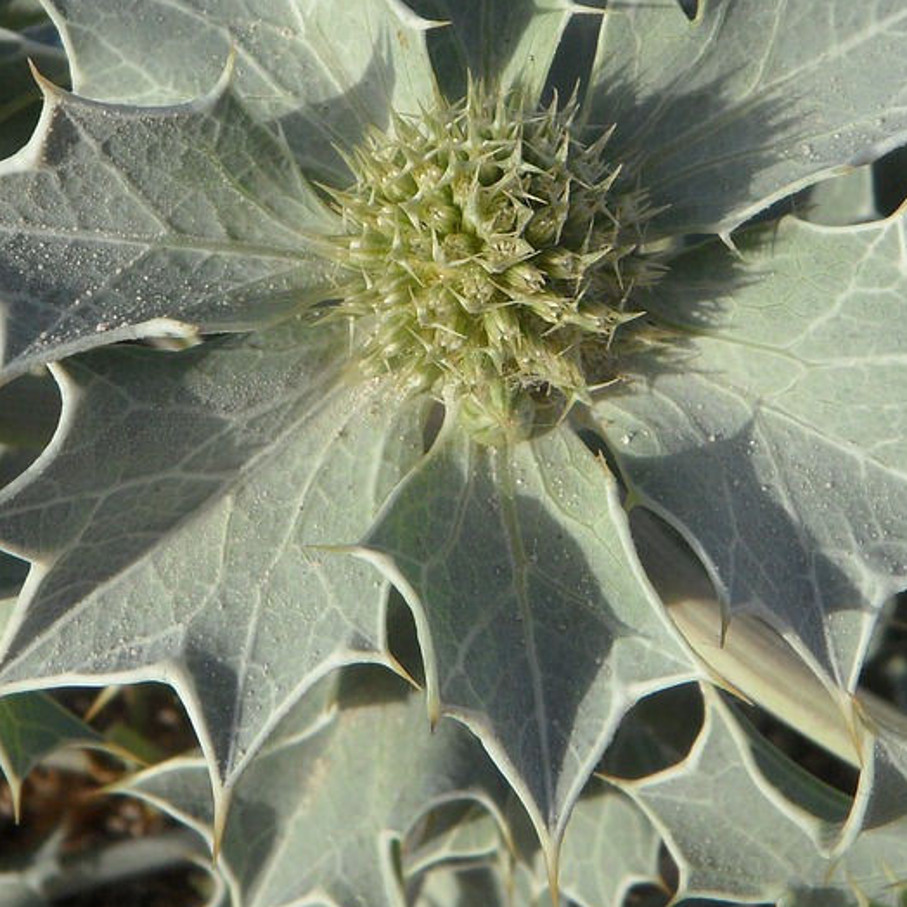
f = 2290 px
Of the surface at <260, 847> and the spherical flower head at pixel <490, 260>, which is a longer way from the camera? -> surface at <260, 847>
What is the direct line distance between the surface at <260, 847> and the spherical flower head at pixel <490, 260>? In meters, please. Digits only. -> 0.059
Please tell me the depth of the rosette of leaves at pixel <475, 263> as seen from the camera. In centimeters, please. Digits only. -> 14.9
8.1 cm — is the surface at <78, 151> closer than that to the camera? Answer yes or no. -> No.
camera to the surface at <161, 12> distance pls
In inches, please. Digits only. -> 6.0
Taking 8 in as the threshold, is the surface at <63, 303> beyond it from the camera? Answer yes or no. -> No.
